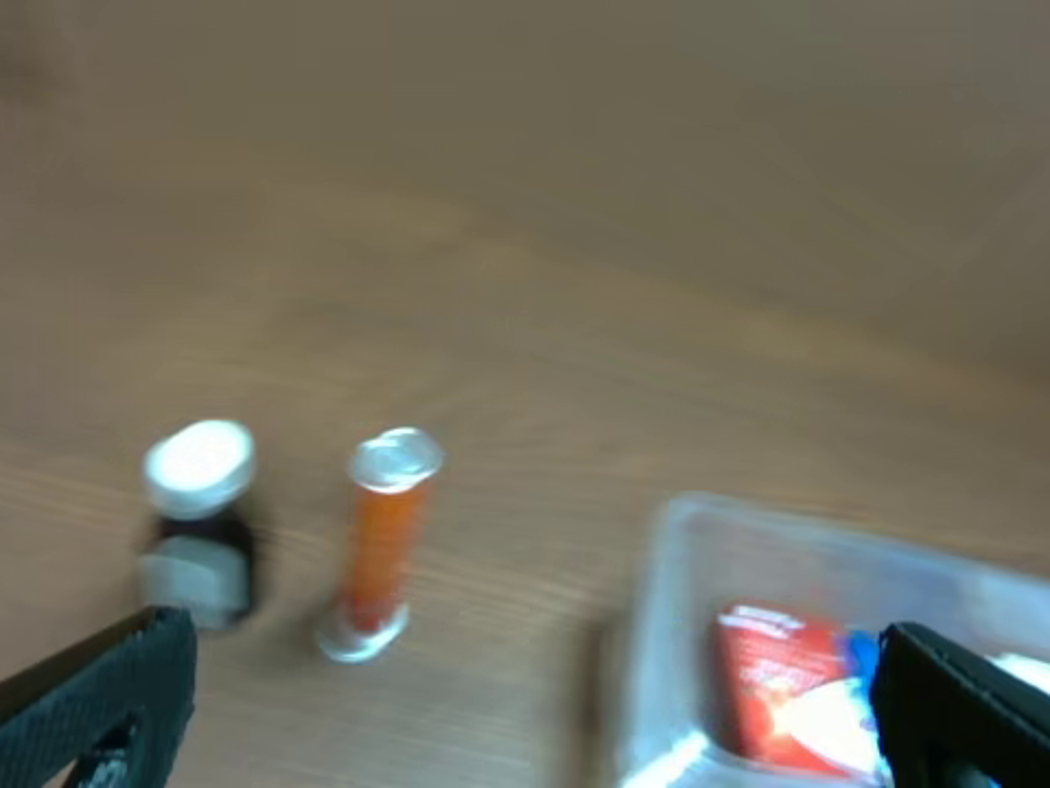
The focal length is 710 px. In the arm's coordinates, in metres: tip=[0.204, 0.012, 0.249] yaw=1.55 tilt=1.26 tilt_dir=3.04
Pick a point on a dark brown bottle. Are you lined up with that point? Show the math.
Dark brown bottle: at (202, 462)
Going straight down, the gripper lands: below the image
Offset right in the image ≈ -0.094 m
Offset up in the image ≈ 0.137 m
Image right, in the arm's axes = (cos(yaw), sin(yaw)) = (cos(1.55), sin(1.55)) = (0.021, 1.000)
Image up, in the arm's axes = (-sin(yaw), cos(yaw)) = (-1.000, 0.021)
Move = offset right × image right + offset up × image up = -0.094 × (0.021, 1.000) + 0.137 × (-1.000, 0.021) = (-0.139, -0.091) m
New position = tip + move = (0.204, 0.012) + (-0.139, -0.091) = (0.065, -0.079) m
Length of the move = √((-0.139)² + (-0.091)²) = 0.166 m
Lined up (within 0.02 m)? 0.166 ≥ 0.02, so no
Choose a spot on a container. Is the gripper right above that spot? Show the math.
Container: at (736, 550)
Going straight down, the gripper lands: below the image
Offset right in the image ≈ 0.158 m
Offset up in the image ≈ 0.159 m
Image right, in the arm's axes = (cos(yaw), sin(yaw)) = (cos(1.55), sin(1.55)) = (0.021, 1.000)
Image up, in the arm's axes = (-sin(yaw), cos(yaw)) = (-1.000, 0.021)
Move = offset right × image right + offset up × image up = 0.158 × (0.021, 1.000) + 0.159 × (-1.000, 0.021) = (-0.156, 0.161) m
New position = tip + move = (0.204, 0.012) + (-0.156, 0.161) = (0.048, 0.173) m
Length of the move = √((-0.156)² + 0.161²) = 0.224 m
Lined up (within 0.02 m)? 0.224 ≥ 0.02, so no
